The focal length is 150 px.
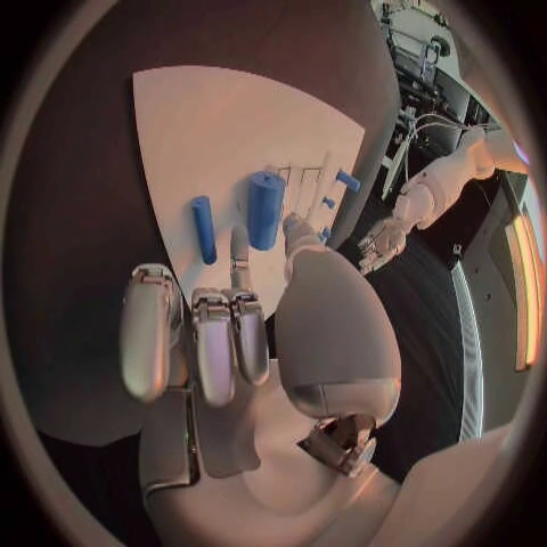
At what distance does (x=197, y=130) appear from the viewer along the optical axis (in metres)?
0.080

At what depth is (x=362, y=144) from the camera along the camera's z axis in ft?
0.915

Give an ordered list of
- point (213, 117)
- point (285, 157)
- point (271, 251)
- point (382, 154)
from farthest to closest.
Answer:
point (382, 154) → point (271, 251) → point (285, 157) → point (213, 117)

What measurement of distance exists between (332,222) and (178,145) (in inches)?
14.95

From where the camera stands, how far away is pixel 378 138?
1.120 ft

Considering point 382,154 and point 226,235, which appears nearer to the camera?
point 226,235

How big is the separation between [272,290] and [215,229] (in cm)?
20.3

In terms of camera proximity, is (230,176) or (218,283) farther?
(218,283)

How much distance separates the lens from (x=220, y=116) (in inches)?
3.34

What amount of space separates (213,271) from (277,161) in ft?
0.389

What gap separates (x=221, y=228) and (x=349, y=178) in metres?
0.230

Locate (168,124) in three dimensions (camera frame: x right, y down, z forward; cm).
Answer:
(-6.2, -7.1, 6.4)

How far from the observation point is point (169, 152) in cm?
7.4

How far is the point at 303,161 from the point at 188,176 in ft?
0.461

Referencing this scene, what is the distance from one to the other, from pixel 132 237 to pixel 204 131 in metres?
0.078

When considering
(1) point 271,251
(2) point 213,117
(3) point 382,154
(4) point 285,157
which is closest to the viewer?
(2) point 213,117

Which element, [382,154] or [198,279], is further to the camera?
[382,154]

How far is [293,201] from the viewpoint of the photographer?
0.599 ft

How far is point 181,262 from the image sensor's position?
0.127 metres

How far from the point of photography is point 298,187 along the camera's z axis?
17.2cm

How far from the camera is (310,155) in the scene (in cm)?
17.5

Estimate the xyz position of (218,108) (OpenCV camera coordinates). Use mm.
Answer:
(-36, -91, 80)

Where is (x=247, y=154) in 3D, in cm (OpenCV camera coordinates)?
(-1.9, -8.2, 11.9)
